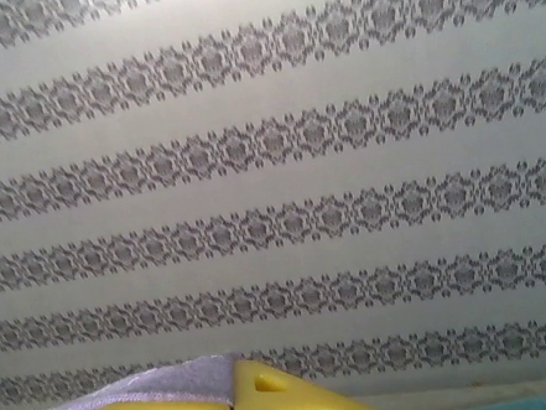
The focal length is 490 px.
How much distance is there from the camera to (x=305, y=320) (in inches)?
32.95

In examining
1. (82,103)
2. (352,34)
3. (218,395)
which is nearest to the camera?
(218,395)

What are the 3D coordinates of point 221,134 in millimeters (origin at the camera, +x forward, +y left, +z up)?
(730, 79, 107)

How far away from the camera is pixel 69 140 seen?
2.468ft

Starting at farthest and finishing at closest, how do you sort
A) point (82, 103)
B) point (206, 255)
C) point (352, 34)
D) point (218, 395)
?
1. point (206, 255)
2. point (82, 103)
3. point (352, 34)
4. point (218, 395)

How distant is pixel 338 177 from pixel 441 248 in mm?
192

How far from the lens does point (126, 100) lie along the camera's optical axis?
2.367ft

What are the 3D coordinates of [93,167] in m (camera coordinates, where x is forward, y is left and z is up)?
(0.767, 0.292, 0.061)

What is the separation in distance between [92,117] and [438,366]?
27.54 inches

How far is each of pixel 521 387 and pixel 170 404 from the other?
891mm

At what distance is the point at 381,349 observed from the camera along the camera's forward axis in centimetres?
84.4

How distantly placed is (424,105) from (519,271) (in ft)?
0.98

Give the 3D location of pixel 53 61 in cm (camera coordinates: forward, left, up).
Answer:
(70.7, 33.2, 21.8)

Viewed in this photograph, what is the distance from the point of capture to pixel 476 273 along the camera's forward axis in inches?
30.53

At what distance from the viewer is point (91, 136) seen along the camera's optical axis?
74.8cm

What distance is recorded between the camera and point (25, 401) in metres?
0.97

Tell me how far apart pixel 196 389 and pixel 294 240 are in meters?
0.71

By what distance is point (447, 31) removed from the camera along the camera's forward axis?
2.145 ft

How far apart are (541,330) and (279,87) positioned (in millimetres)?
558

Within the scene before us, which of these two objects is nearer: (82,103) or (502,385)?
(82,103)

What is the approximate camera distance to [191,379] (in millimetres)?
79

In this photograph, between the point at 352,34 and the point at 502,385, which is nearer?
the point at 352,34
